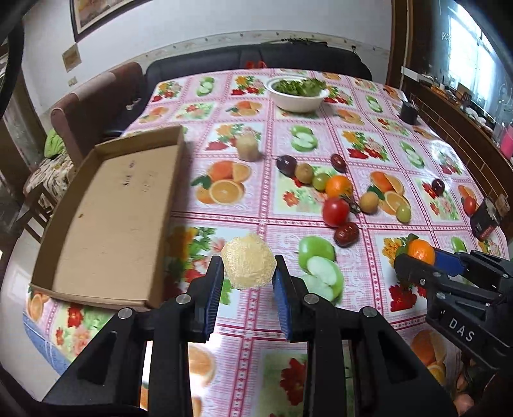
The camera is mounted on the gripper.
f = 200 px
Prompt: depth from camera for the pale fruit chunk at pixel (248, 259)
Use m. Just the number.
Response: 0.103

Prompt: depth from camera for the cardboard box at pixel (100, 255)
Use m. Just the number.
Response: 0.191

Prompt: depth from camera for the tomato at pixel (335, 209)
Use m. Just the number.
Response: 0.192

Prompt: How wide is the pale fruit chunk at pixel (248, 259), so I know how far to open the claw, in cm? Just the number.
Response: 2.7

